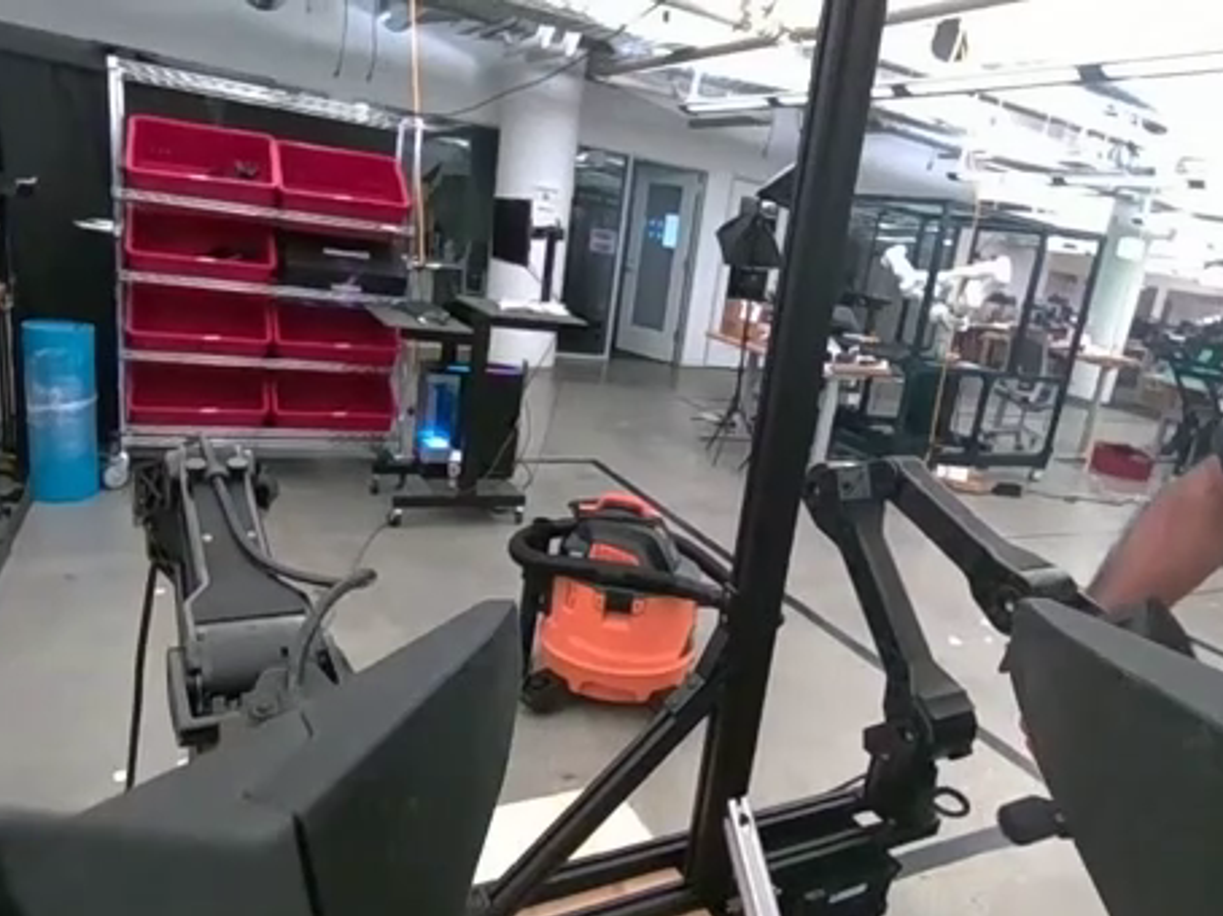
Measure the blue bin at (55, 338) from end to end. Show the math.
Actual span ~ 73.4 cm
Endpoints: (57, 322), (66, 500)
Span in pixels = sqrt((66 - 57)**2 + (500 - 322)**2) = 178 px
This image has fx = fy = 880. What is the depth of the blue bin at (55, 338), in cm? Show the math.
Distance from the camera = focal length * actual span / span in pixels = 880 * 73.4 / 178 = 362.9 cm
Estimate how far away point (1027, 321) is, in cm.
535.9
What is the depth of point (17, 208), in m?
3.594
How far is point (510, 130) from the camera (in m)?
5.149
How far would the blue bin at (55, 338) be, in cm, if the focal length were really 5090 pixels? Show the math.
Distance from the camera = focal length * actual span / span in pixels = 5090 * 73.4 / 178 = 2098.9 cm
